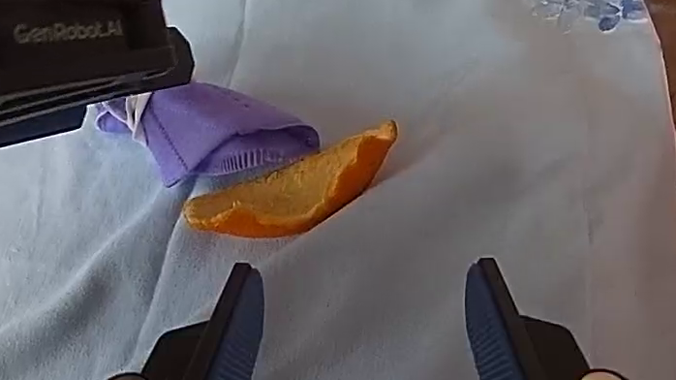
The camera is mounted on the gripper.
- Please tell me how long the orange peel is. A rough figure will do.
- 6 cm
- At what distance from the camera does the orange peel appear? A rough figure will do.
- 18 cm
